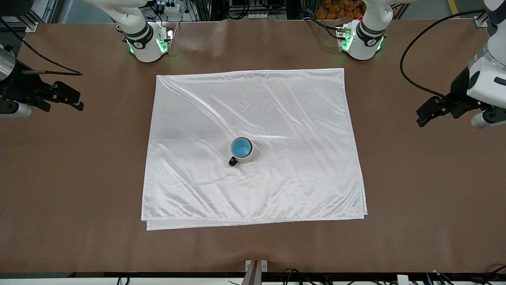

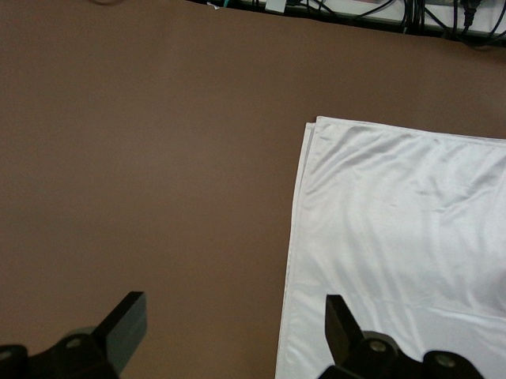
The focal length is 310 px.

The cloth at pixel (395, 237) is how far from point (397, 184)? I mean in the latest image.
Straight line: 0.104 m.
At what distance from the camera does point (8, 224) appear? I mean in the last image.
Estimated at 0.638 m.
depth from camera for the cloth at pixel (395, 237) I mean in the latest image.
0.607 m or so.
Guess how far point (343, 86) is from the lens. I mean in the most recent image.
It's roughly 0.610 m from the lens.
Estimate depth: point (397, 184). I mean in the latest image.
Somewhere near 0.605 m.
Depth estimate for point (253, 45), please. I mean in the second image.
Depth: 0.618 m.
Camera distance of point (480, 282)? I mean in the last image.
About 0.601 m from the camera.
